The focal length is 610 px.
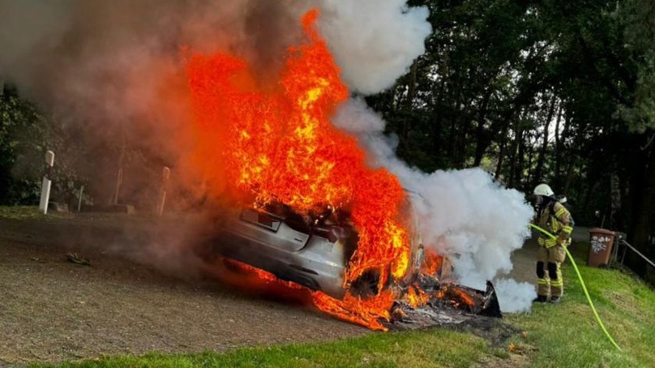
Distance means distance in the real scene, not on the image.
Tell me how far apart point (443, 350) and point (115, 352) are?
3.47 meters

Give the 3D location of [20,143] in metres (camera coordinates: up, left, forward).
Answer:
(0.94, 7.23, 14.86)

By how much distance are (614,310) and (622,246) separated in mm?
8195

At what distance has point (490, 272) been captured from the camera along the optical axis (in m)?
10.6

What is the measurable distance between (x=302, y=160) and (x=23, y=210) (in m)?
8.29

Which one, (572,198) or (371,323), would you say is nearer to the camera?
(371,323)

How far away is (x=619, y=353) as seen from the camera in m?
8.62

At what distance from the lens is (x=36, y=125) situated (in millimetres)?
13857

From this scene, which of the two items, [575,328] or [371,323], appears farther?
[575,328]

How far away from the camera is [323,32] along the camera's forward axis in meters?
8.89

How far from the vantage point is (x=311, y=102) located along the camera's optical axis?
859 cm

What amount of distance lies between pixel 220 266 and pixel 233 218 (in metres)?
1.97

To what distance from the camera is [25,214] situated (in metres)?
12.7

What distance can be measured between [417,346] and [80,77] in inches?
287

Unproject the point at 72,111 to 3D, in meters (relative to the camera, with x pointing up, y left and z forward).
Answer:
(1.44, 5.09, 12.57)

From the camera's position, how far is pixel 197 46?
9223 millimetres

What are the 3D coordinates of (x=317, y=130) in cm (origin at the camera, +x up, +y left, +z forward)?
(73, 13, 839)

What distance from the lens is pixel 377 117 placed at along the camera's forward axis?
415 inches

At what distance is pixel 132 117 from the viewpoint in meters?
12.3

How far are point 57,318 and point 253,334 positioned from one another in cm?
174

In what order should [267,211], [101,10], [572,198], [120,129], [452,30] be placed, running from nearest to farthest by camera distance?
[267,211] < [101,10] < [120,129] < [452,30] < [572,198]

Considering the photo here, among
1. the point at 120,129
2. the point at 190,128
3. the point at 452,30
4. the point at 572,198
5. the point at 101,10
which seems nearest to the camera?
the point at 101,10

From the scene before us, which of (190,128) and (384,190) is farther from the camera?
(190,128)
